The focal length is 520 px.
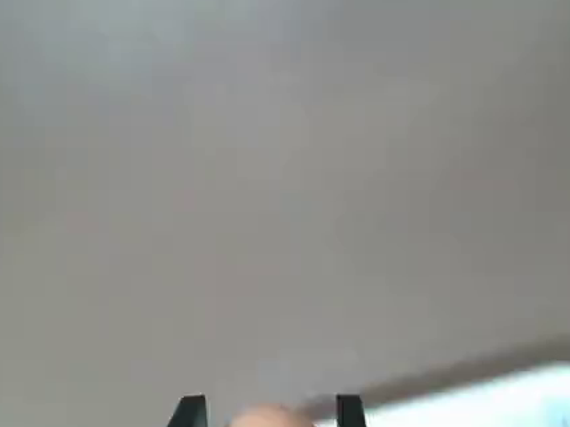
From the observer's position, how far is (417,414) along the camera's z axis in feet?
1.063

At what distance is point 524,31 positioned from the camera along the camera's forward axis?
28.7 centimetres

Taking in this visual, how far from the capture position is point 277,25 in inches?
12.36

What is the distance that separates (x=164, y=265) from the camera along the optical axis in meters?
0.348

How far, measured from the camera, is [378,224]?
0.316 metres

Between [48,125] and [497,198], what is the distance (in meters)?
0.293

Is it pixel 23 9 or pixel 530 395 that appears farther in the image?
pixel 23 9

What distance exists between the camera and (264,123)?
12.71 inches

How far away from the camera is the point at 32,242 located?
1.201 ft

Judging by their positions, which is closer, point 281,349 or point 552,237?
point 552,237

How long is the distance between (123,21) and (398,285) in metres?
0.240

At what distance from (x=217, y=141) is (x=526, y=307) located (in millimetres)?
216

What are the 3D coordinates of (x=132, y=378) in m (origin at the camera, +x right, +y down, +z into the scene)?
(-0.108, 0.118, 0.364)

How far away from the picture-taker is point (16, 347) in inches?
14.98

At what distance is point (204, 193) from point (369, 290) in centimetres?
12.3

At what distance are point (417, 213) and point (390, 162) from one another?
0.114ft

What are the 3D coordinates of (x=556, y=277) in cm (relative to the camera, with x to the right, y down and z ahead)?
(16.2, 3.8, 29.9)

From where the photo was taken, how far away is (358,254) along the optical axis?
12.64 inches

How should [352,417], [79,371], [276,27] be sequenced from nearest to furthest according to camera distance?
[352,417], [276,27], [79,371]

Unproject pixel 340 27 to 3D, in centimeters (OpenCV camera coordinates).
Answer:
(3.3, -11.0, 30.7)

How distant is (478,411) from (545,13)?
0.785 feet

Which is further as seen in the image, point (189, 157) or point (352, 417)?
point (189, 157)

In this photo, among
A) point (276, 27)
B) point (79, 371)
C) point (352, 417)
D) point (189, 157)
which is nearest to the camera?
point (352, 417)
